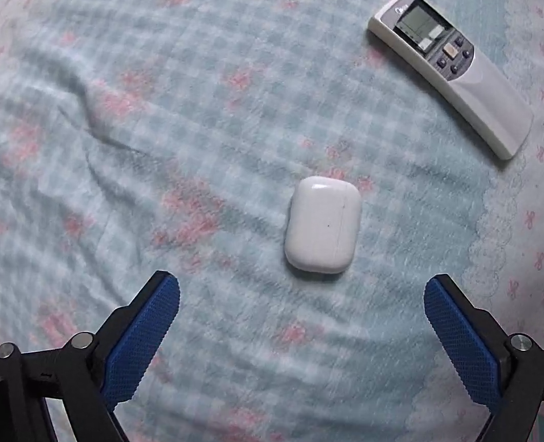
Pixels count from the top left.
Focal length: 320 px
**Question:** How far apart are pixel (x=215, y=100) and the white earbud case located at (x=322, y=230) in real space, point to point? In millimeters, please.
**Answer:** Close to 111 millimeters.

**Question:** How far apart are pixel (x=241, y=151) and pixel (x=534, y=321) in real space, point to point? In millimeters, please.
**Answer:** Close to 285 millimeters.

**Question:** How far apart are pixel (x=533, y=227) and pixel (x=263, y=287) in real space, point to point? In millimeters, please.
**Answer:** Close to 225 millimeters.

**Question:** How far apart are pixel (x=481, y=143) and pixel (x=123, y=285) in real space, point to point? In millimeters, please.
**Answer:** Close to 285 millimeters.

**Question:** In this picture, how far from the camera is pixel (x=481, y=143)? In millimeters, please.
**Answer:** That's 200 millimeters.

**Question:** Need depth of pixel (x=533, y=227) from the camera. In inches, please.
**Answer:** About 8 inches from the camera.

